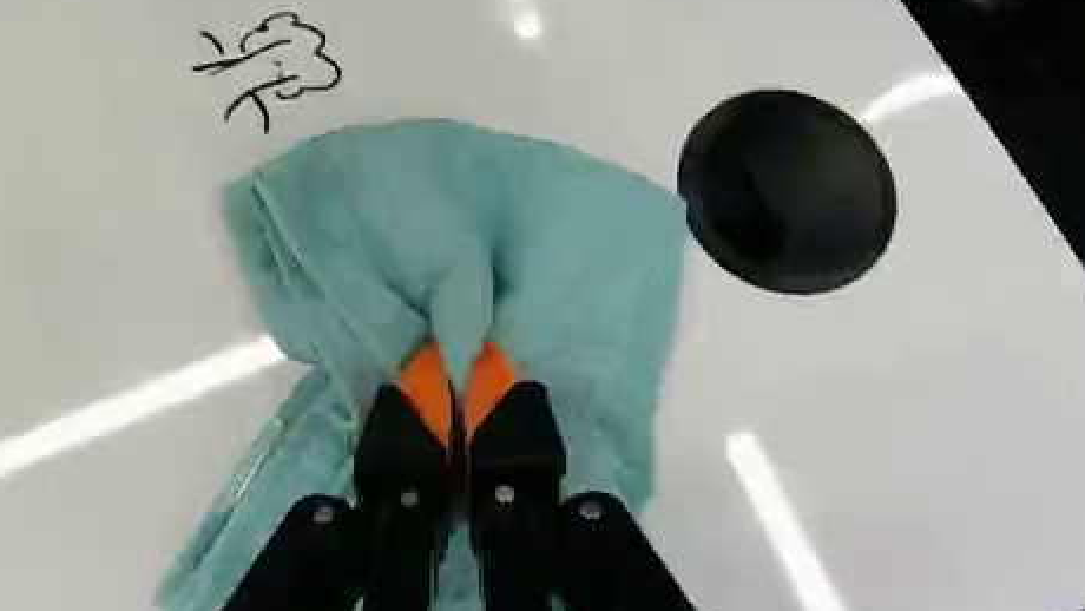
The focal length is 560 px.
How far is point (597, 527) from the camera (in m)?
0.12
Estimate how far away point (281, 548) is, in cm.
11.5
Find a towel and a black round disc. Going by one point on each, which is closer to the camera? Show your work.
Towel: at (383, 237), depth ≈ 20.4 cm
Black round disc: at (786, 182), depth ≈ 23.5 cm
Compare the depths: 20.4 < 23.5
Answer: towel
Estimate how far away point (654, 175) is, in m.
0.24
